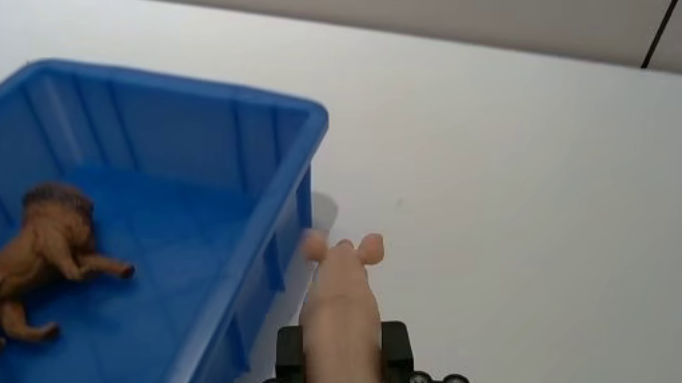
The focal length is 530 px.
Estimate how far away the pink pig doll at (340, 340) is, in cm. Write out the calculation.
Actual size ~ 2.4 cm
Edge pixels: (304, 341), (380, 340)
Apparent size = sqrt((380 - 304)**2 + (341 - 340)**2) = 76 px
Depth = focal length * actual size / apparent size = 530 * 2.4 / 76 = 16.7 cm
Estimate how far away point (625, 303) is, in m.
0.274
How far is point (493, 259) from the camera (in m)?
0.296
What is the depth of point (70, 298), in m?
0.270
